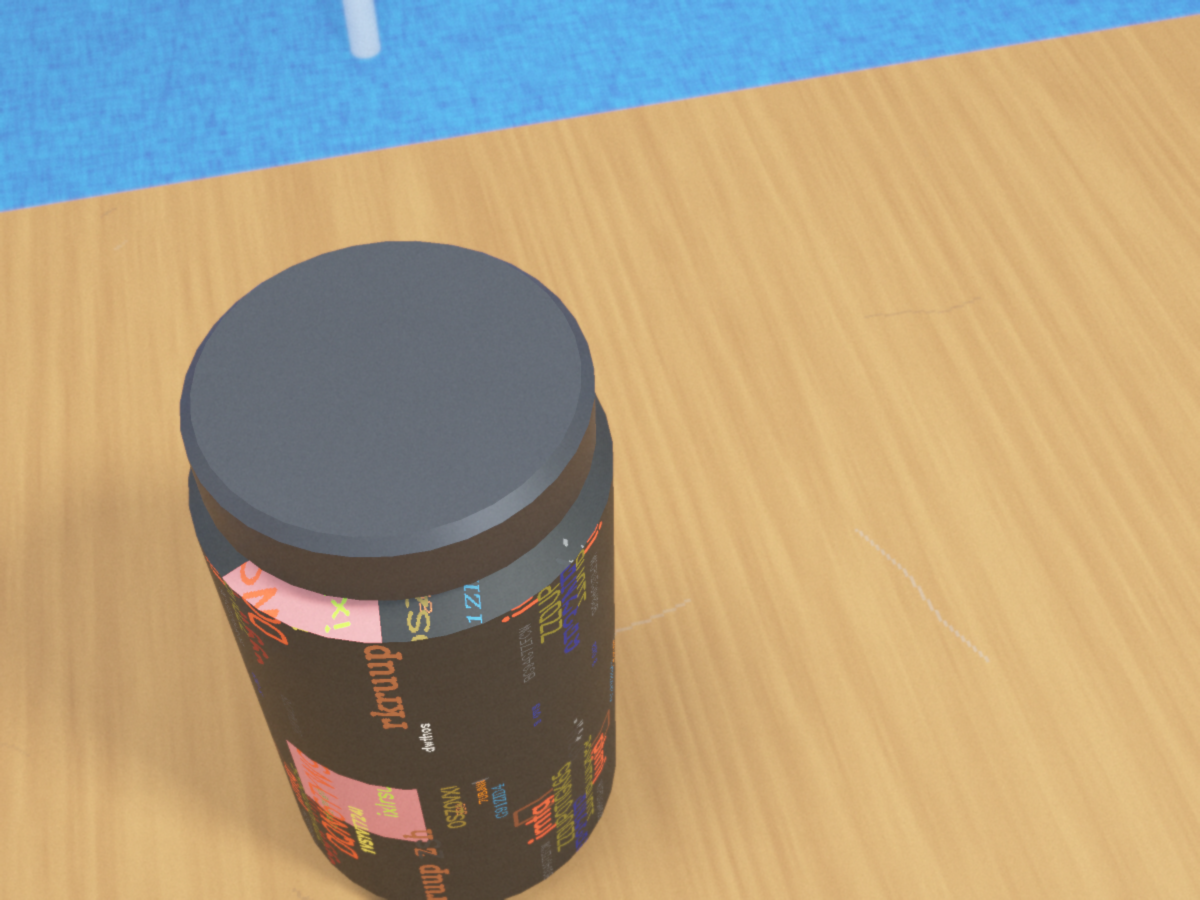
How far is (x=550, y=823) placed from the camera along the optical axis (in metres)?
0.290

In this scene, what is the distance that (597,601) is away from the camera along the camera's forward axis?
0.253 m

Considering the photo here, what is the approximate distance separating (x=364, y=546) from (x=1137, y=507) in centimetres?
22.4

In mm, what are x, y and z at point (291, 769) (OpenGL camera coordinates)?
(-56, -58, -283)

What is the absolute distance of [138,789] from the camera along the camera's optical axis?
0.327 m

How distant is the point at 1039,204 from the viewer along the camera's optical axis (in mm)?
434

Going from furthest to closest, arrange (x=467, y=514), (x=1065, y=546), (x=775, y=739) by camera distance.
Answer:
(x=1065, y=546)
(x=775, y=739)
(x=467, y=514)

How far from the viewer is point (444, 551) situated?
0.702 feet

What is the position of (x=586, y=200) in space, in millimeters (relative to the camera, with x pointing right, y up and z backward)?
(-4, 70, -437)

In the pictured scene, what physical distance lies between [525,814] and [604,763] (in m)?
0.026

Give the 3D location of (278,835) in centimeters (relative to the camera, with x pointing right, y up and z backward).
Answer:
(-6.6, -8.0, -32.0)

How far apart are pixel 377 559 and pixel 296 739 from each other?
0.212 feet

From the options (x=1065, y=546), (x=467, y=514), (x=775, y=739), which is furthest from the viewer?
(x=1065, y=546)

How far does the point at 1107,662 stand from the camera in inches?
13.50

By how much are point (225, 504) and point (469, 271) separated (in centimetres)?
5.4

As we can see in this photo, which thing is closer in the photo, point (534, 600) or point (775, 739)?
point (534, 600)

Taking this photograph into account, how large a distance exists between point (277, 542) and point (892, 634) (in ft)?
0.577

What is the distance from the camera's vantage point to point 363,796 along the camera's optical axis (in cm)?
26.8

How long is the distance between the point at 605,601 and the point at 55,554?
0.166 metres

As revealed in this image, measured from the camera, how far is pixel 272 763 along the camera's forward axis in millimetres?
330

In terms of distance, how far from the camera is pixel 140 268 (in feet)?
1.387

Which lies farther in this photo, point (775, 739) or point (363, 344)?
point (775, 739)
